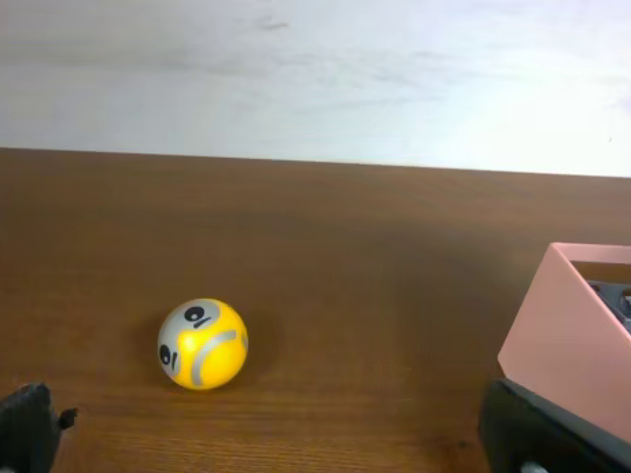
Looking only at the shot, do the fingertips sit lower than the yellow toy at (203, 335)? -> Yes.
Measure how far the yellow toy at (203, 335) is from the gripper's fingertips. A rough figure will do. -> 18 cm.
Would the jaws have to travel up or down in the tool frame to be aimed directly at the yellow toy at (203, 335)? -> Down.
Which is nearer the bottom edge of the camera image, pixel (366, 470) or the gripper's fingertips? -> Pixel (366, 470).
